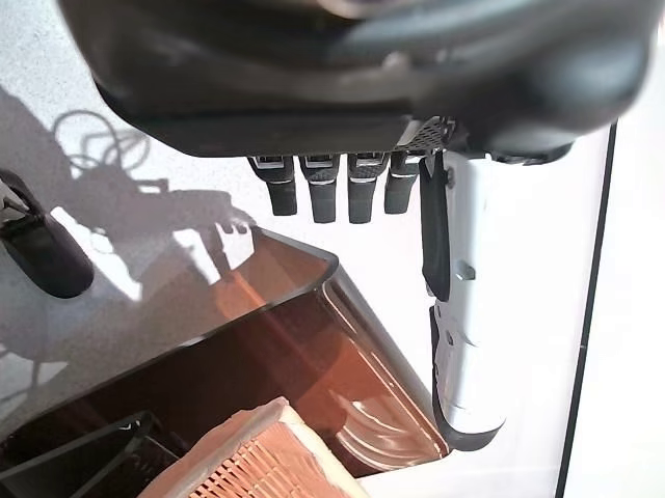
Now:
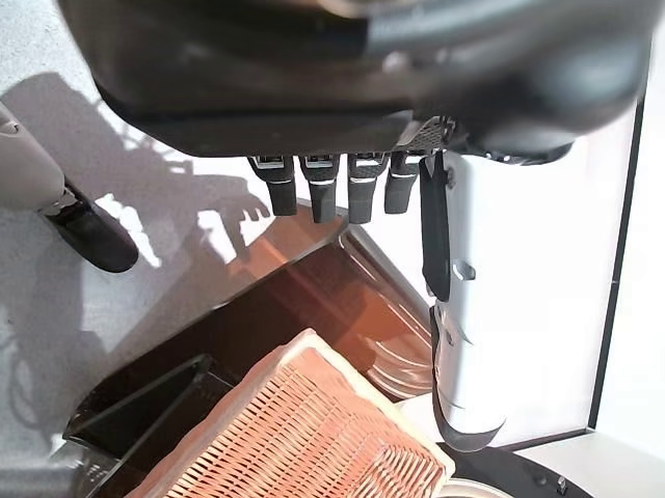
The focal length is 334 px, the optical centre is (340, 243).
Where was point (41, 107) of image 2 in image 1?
[10, 109]
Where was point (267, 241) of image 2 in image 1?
[242, 276]
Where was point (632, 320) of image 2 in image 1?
[601, 386]
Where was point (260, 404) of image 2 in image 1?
[208, 482]
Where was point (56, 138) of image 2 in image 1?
[22, 144]
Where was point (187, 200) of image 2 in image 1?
[158, 222]
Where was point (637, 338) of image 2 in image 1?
[606, 405]
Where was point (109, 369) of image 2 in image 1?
[35, 411]
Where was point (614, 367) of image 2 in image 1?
[583, 435]
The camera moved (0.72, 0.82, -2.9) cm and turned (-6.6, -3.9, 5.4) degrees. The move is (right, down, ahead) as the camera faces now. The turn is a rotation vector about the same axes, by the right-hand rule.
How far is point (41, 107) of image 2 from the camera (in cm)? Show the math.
In image 1: (10, 109)
Lens distortion: small
With the camera's turn undone = (10, 109) rotated by (6.6, 3.9, -5.4) degrees = (26, 103)
Parallax in x = 26 - 41 = -15 px
Pixels from centre = 26 - 340 = -314 px
Depth = (focal length * move right - pixels from centre * move ahead) / parallax = (334 * 0.72 - (-314) * (-2.9)) / (-15) = (240.48 - 910.6) / (-15) = -670.12 / (-15) = 44.7 cm
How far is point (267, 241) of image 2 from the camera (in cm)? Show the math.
In image 1: (242, 276)
Lens distortion: small
With the camera's turn undone = (242, 276) rotated by (6.6, 3.9, -5.4) degrees = (268, 245)
Parallax in y = 245 - 241 = 4 px, too small to triangulate
Depth: about 61.2 cm
